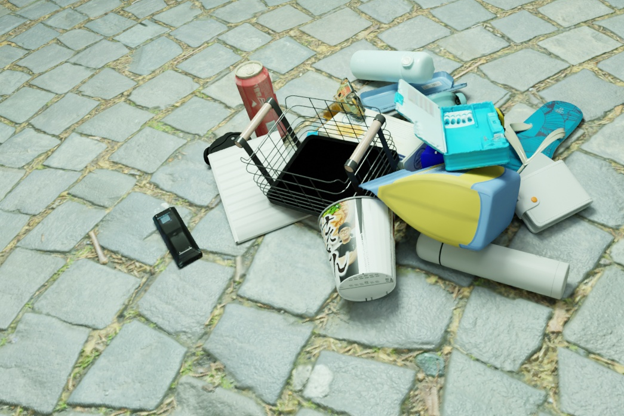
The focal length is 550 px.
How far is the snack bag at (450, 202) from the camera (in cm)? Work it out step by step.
Opposite edges: (360, 186), (519, 189)
Real span ~ 24.6 cm
Span in the image = sqrt((519 - 360)**2 + (189 - 186)**2) = 159 px
Distance = focal length * real span / span in the image = 550 * 24.6 / 159 = 85.1 cm
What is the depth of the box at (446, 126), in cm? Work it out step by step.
Opposite edges: (397, 110), (506, 137)
Real span ~ 17.6 cm
Span in the image = sqrt((506 - 397)**2 + (137 - 110)**2) = 112 px
Distance = focal length * real span / span in the image = 550 * 17.6 / 112 = 86.4 cm
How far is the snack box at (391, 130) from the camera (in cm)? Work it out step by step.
Opposite edges: (323, 124), (420, 167)
Real span ~ 20.4 cm
Span in the image = sqrt((420 - 323)**2 + (167 - 124)**2) = 106 px
Distance = focal length * real span / span in the image = 550 * 20.4 / 106 = 105.8 cm
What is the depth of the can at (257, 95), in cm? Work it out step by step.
Opposite edges: (255, 60), (281, 136)
Real span ~ 16.0 cm
Span in the image = sqrt((281 - 255)**2 + (136 - 60)**2) = 80 px
Distance = focal length * real span / span in the image = 550 * 16.0 / 80 = 110.0 cm
